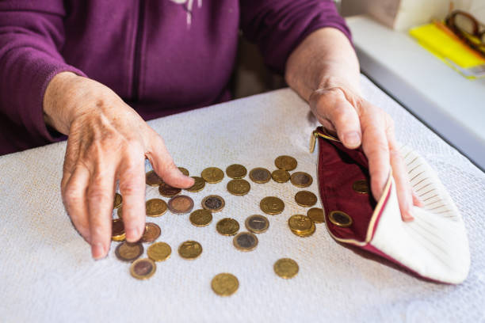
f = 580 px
How long is the coin purse near (383, 215) in actual size, in m?

Estimated 0.185m.

Find the distance between the coin purse near (383, 215) and the camera. [m]

That's 0.502m.

